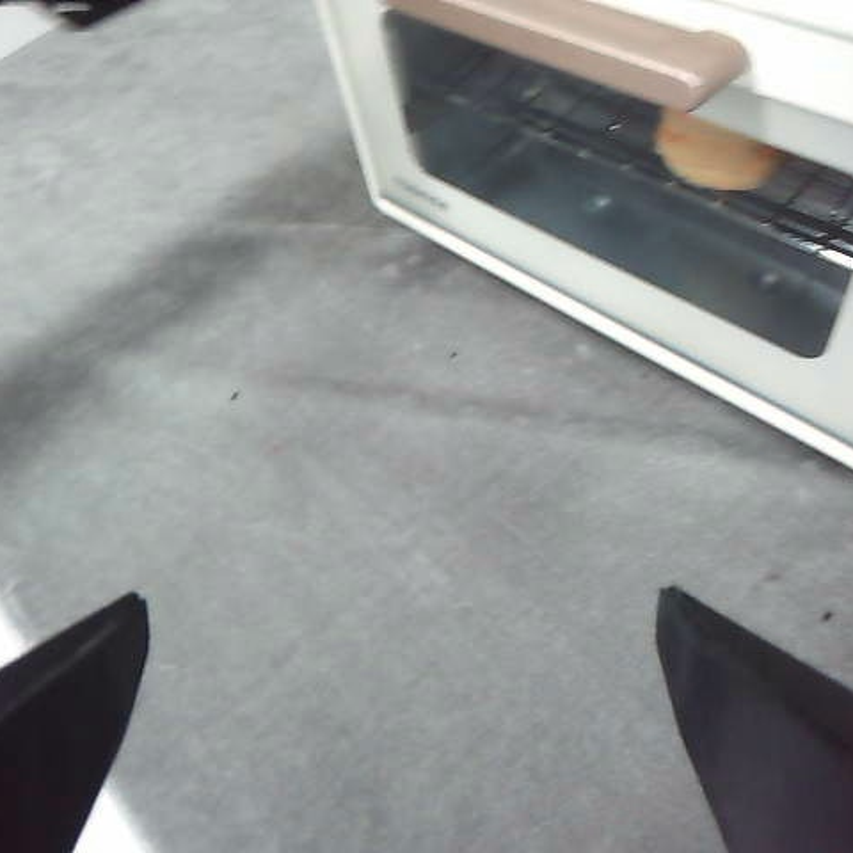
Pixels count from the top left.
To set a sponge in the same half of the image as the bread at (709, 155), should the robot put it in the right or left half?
right
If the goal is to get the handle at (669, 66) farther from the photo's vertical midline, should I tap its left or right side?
left
